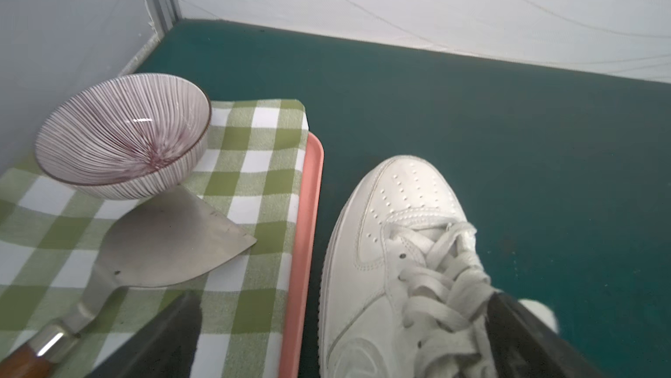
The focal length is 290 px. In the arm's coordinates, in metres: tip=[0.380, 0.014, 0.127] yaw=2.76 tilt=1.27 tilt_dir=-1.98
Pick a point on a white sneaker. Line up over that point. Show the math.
White sneaker: at (403, 208)
Going straight down, the gripper lands at: (335, 360)
Error right in the picture ≈ 0.041 m
Error up in the picture ≈ 0.078 m
Picture right, in the arm's axes = (cos(yaw), sin(yaw)) = (cos(2.76), sin(2.76)) = (-0.928, 0.372)
Picture up, in the arm's axes = (-sin(yaw), cos(yaw)) = (-0.372, -0.928)
Move = error right · picture right + error up · picture up = 0.041 · (-0.928, 0.372) + 0.078 · (-0.372, -0.928) = (-0.067, -0.057) m
Target = tip + move = (0.380, 0.014) + (-0.067, -0.057) = (0.313, -0.043) m
Length of the move = √((-0.067)² + (-0.057)²) = 0.088 m
Lined up to begin with (within 0.02 m)? 0.088 ≥ 0.02, so no
